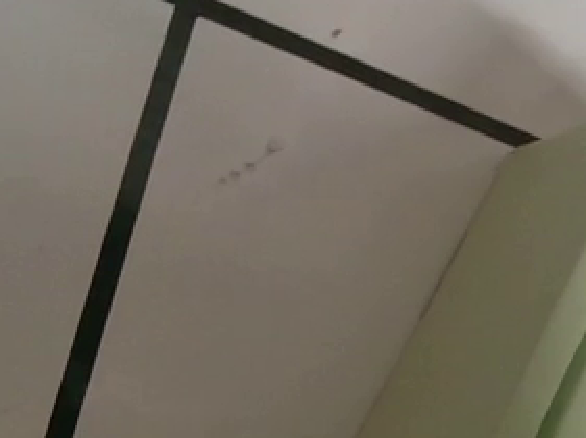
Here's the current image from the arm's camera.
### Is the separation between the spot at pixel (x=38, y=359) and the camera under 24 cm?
Yep.

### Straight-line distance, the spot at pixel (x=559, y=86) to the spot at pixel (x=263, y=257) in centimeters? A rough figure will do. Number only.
7

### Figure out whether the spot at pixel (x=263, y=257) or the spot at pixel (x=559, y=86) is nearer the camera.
spot at pixel (x=263, y=257)

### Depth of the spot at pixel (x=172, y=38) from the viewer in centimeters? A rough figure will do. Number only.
13

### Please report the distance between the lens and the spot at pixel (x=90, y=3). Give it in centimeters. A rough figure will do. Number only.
13

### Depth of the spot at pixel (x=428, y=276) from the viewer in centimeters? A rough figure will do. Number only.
15

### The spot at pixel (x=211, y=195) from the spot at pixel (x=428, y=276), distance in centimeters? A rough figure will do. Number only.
4

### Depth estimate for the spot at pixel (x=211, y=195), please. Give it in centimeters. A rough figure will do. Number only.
13

